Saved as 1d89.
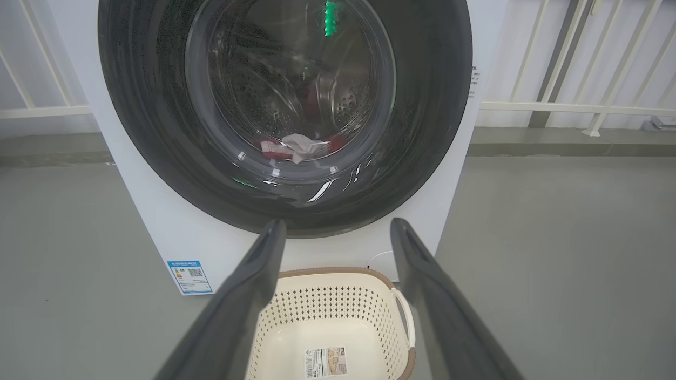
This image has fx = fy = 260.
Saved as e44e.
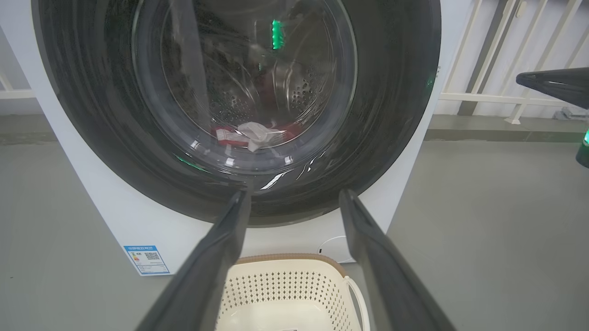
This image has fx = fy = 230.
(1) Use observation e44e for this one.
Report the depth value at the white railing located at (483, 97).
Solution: The white railing located at (483, 97) sits about 142.1 centimetres away.
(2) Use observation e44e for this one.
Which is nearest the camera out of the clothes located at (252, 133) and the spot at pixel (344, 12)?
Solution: The spot at pixel (344, 12) is closer.
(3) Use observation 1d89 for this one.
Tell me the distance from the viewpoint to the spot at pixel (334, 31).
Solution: The spot at pixel (334, 31) sits about 38.1 centimetres away.
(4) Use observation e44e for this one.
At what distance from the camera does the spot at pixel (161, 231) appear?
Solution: Maybe 45.9 centimetres.
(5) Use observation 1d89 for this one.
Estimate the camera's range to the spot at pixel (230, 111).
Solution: About 47.1 centimetres.
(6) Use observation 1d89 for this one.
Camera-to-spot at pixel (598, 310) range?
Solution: Close to 60.5 centimetres.
